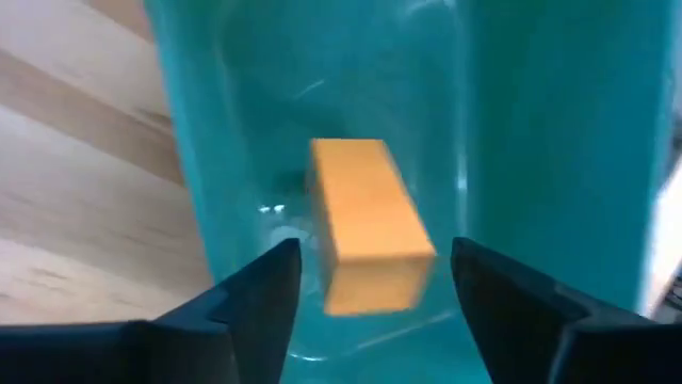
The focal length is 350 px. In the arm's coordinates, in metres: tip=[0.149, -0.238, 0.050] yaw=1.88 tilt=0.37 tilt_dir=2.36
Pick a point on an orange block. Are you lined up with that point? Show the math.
Orange block: at (367, 218)
Where the gripper would land: (381, 252)
Error right in the picture ~ -0.006 m
Error up in the picture ~ 0.013 m
Picture right, in the arm's axes = (cos(yaw), sin(yaw)) = (cos(1.88), sin(1.88)) = (-0.304, 0.953)
Picture up, in the arm's axes = (-sin(yaw), cos(yaw)) = (-0.953, -0.304)
Move = error right * picture right + error up * picture up = -0.006 * (-0.304, 0.953) + 0.013 * (-0.953, -0.304) = (-0.011, -0.010) m
Goal = tip + move = (0.149, -0.238) + (-0.011, -0.010) = (0.138, -0.248) m
Length of the move = sqrt((-0.011)**2 + (-0.010)**2) = 0.015 m
Lined up (within 0.02 m)? 0.015 < 0.02, so yes
